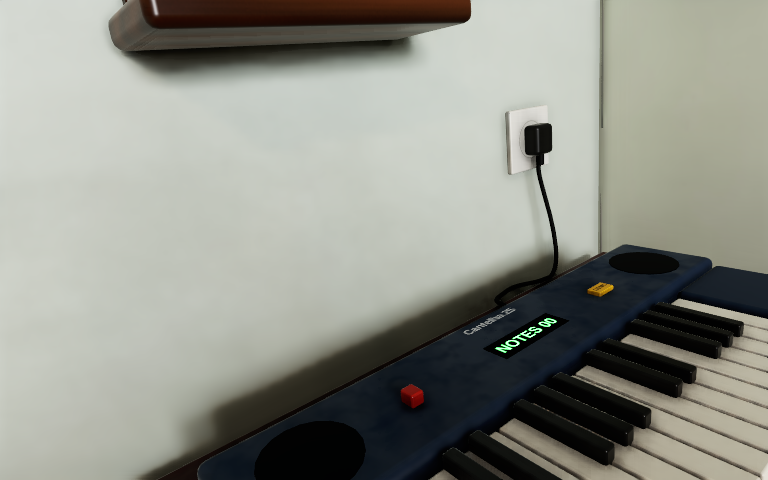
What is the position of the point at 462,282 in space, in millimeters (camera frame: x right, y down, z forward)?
(103, 56, 658)

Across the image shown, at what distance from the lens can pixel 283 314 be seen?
0.501m

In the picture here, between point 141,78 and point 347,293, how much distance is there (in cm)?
28.4

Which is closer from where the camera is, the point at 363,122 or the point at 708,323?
the point at 708,323

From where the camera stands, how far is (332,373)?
550 mm

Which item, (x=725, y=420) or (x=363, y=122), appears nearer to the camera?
(x=725, y=420)

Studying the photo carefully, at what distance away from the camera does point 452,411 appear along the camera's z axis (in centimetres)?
35.3

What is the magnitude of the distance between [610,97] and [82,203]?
72.7cm

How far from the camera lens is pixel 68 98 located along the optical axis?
1.193 ft

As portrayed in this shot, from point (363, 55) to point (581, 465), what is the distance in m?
0.411

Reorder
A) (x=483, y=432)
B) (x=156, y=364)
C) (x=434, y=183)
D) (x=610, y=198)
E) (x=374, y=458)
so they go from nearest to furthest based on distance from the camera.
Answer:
(x=374, y=458)
(x=483, y=432)
(x=156, y=364)
(x=434, y=183)
(x=610, y=198)

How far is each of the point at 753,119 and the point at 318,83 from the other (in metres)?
0.556

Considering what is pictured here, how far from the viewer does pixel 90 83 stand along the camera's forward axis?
37.0cm

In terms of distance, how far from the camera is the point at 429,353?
43.3 centimetres

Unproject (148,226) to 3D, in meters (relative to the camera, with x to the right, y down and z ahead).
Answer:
(-0.193, -0.011, 0.411)

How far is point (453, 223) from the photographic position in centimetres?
63.1

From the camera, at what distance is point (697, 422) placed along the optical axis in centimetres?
33.2

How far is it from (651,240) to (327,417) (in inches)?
25.00

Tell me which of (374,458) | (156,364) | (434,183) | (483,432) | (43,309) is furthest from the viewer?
(434,183)

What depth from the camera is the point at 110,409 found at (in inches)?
16.33

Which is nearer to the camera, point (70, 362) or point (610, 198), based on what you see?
point (70, 362)

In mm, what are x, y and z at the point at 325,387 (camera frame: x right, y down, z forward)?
(-64, 161, 548)

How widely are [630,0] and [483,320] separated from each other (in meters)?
0.545
